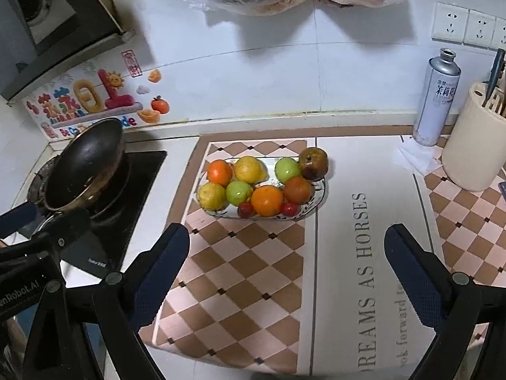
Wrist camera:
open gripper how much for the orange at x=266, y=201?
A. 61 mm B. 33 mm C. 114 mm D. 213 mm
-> A
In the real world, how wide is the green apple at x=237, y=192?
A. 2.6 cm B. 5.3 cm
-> B
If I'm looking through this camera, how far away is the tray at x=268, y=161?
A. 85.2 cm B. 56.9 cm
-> B
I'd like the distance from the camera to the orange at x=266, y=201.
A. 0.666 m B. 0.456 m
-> B
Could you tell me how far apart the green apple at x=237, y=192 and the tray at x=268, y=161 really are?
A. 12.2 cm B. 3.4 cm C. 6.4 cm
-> A
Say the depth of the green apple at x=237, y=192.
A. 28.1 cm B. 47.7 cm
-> B
